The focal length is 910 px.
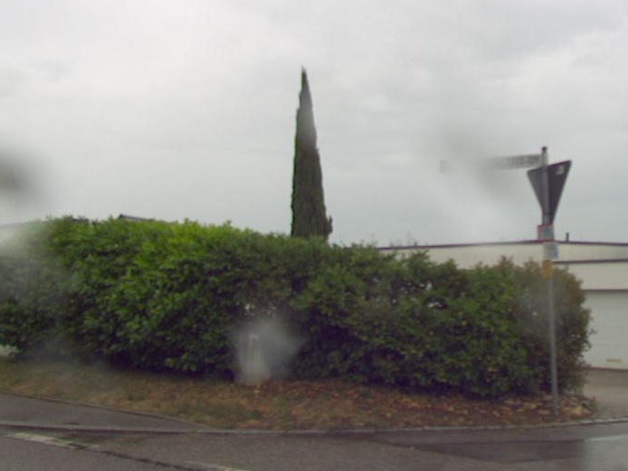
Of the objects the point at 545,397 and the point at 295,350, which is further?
the point at 295,350

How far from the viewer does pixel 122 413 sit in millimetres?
11133

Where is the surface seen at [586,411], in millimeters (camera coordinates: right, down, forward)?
(3239, 2024, 10598)

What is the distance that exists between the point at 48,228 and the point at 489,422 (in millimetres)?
8579

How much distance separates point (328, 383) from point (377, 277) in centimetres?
141

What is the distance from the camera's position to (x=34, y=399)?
1268 cm

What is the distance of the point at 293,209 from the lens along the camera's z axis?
31050 millimetres

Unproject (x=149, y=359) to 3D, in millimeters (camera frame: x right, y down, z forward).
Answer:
(-2228, 1648, 12448)

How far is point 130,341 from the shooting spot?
12.1 meters

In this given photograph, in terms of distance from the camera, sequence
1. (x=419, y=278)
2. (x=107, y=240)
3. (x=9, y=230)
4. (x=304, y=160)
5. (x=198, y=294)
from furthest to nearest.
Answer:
1. (x=304, y=160)
2. (x=9, y=230)
3. (x=107, y=240)
4. (x=198, y=294)
5. (x=419, y=278)

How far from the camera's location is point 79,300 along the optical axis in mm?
13755

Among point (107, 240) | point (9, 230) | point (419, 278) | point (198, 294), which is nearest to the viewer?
point (419, 278)

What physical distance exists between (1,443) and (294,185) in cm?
1720

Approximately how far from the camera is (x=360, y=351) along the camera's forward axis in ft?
35.5

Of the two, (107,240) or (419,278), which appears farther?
(107,240)

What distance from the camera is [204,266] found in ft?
38.6

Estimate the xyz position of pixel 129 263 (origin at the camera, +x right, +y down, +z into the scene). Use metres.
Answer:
(-2.55, 0.39, 12.76)

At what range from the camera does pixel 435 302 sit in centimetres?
1076

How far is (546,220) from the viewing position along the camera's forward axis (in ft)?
34.6

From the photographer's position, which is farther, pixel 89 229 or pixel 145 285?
pixel 89 229

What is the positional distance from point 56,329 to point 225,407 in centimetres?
475

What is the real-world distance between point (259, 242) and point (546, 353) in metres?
3.80

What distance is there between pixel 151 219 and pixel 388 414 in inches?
230
